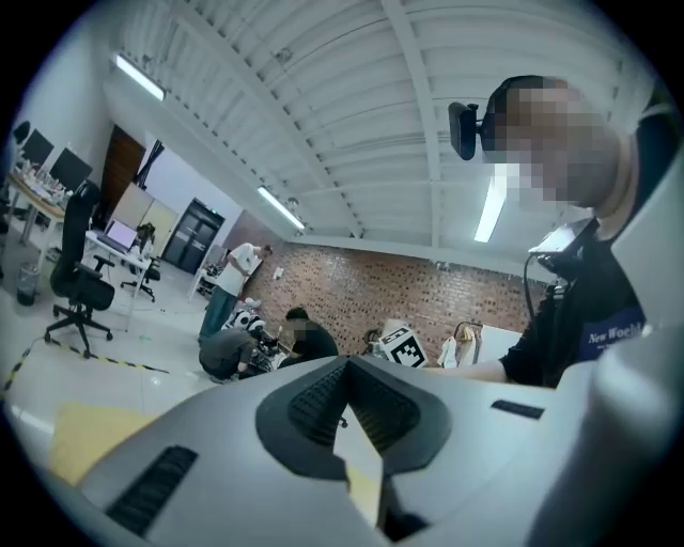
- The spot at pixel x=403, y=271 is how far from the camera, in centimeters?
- around 255.7 cm
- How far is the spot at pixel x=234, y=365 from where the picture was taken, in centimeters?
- around 125.4 cm
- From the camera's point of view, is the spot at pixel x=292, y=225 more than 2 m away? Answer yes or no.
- yes
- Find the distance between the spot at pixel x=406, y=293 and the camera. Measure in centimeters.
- around 240.0 cm
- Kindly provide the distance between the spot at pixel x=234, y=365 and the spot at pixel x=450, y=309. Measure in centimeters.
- around 268.6 cm
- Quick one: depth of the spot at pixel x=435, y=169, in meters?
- around 1.294 m
